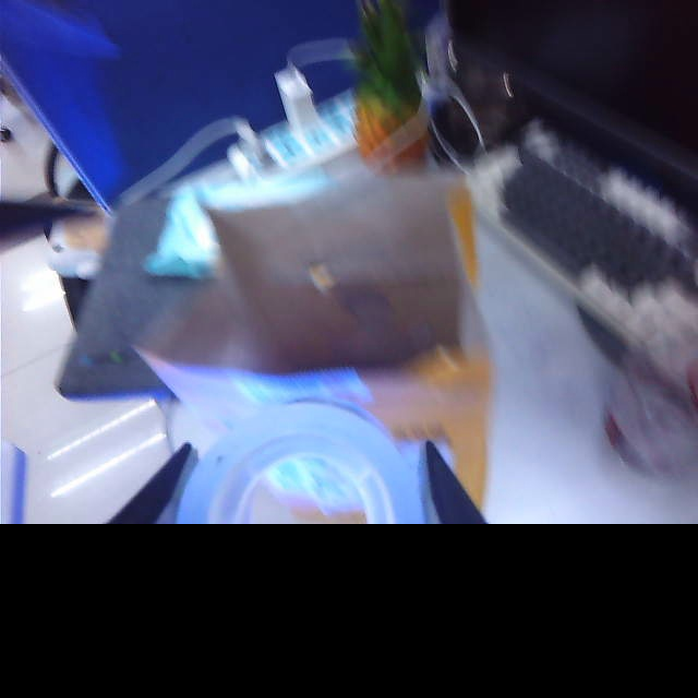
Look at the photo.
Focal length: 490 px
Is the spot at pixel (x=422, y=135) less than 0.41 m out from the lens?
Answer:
no
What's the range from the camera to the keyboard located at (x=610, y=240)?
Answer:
0.512 m
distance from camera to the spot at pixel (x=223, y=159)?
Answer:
0.728 m
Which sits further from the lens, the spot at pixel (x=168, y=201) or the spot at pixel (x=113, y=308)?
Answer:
the spot at pixel (x=168, y=201)
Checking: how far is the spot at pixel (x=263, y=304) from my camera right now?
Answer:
0.303 m
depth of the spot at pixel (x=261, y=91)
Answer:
0.693 m
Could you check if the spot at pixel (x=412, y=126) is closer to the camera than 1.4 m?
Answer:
yes
